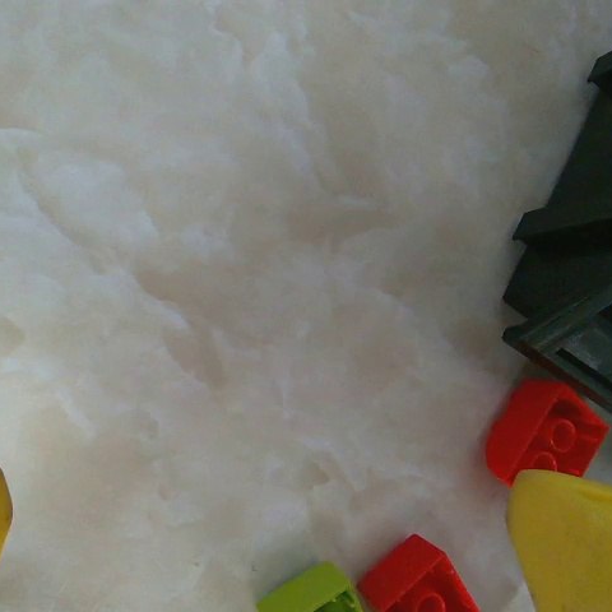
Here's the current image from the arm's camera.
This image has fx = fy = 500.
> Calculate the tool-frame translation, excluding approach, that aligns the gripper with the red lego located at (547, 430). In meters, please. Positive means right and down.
[+0.116, +0.059]
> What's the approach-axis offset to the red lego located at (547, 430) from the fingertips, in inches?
3.5
